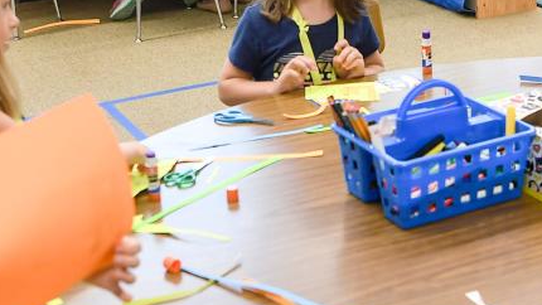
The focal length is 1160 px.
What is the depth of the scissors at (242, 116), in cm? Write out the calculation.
Edges: (213, 119), (271, 120)
Physical size parallel to the image plane ≈ 11.2 cm
Size in pixels = √((271 - 213)² + (120 - 119)²) = 58 px
Depth = focal length · physical size / size in pixels = 1160 · 11.2 / 58 = 224.0 cm
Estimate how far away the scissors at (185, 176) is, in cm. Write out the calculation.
Edges: (161, 185), (210, 164)
Physical size parallel to the image plane ≈ 8.9 cm
Size in pixels = √((210 - 161)² + (185 - 164)²) = 53 px
Depth = focal length · physical size / size in pixels = 1160 · 8.9 / 53 = 194.8 cm
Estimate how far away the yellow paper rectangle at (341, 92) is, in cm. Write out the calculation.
Edges: (304, 93), (378, 91)
Physical size parallel to the image plane ≈ 14.9 cm
Size in pixels = √((378 - 304)² + (93 - 91)²) = 74 px
Depth = focal length · physical size / size in pixels = 1160 · 14.9 / 74 = 233.6 cm
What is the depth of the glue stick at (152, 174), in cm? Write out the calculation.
Edges: (149, 150), (153, 196)
Physical size parallel to the image plane ≈ 7.7 cm
Size in pixels = √((153 - 149)² + (196 - 150)²) = 46 px
Depth = focal length · physical size / size in pixels = 1160 · 7.7 / 46 = 194.2 cm
